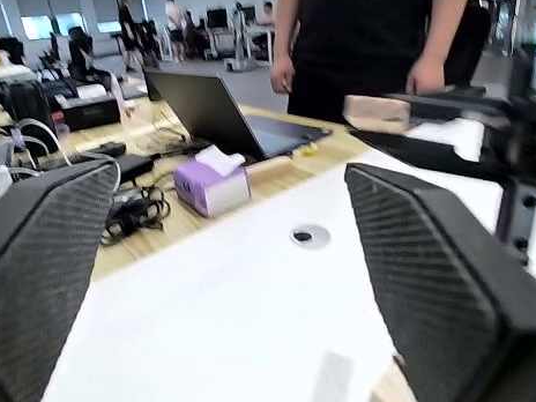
Q1. Measure longest side of the tissue box located at <214, 193>. (in cm)
A1. That's around 14.9 centimetres.

Q2. Tell me if the tissue box located at <214, 193> would slide into a 10 centimetres opening without touching the sides. Reply YES or NO.
A2. YES

Q3. What's the z-distance of the tissue box located at <214, 193> from the camera in cm?
A3. 59.5 centimetres, roughly.

